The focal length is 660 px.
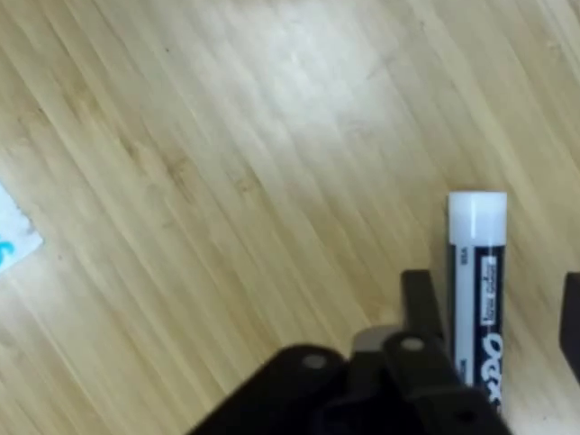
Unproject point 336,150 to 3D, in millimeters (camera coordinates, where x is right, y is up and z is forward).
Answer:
(15, 22, 217)

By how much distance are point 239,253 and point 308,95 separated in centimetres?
5.6

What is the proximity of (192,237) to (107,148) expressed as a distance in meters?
0.039

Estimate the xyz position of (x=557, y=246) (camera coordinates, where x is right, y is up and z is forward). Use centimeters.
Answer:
(9.0, -1.0, 21.3)

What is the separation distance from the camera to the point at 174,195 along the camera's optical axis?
0.730ft

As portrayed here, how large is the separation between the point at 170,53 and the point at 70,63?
0.031m

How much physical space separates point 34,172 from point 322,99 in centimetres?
9.5

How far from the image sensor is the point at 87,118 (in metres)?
0.223

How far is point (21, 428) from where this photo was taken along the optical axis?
23.1cm

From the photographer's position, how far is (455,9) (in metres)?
0.212

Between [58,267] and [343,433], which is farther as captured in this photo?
[58,267]

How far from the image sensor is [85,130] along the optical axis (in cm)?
22.4

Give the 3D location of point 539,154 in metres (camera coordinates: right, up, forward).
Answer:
(0.083, 0.021, 0.212)

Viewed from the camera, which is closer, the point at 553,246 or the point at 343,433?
the point at 343,433

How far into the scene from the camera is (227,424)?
103 millimetres

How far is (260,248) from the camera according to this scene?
22.1cm

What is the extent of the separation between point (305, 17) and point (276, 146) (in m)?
0.042

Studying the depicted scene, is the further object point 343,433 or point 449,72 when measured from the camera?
point 449,72

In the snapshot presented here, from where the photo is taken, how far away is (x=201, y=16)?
0.717 ft

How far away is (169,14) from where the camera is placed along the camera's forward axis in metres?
0.219

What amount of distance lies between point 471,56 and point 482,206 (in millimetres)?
53
